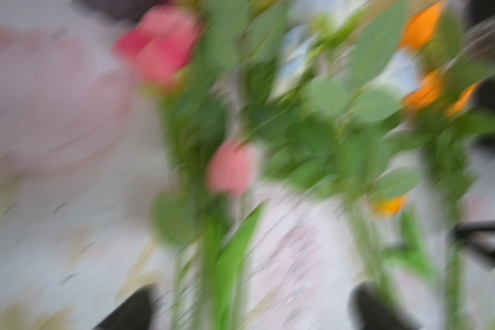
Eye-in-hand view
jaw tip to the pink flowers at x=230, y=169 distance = 0.101 m
